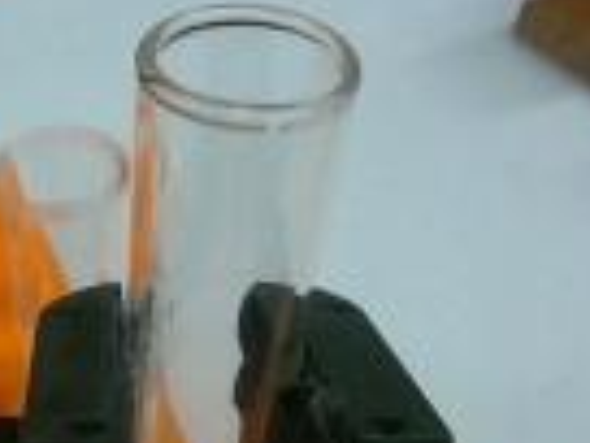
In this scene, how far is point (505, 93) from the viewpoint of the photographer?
1.050ft

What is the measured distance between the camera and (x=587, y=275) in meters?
0.26

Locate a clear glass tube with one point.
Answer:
(223, 249)

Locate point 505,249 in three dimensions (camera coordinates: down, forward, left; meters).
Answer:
(0.008, 0.263, -0.053)

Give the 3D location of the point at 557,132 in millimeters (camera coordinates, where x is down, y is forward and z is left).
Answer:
(-25, 307, -76)

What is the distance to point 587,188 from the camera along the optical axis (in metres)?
0.29

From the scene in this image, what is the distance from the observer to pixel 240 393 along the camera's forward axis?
8.2cm

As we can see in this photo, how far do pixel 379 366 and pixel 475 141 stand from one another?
8.59 inches

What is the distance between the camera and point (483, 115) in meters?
0.31

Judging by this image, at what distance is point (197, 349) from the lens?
0.08 metres

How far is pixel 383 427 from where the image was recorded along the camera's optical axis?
7.9cm

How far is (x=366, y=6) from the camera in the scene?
1.150ft
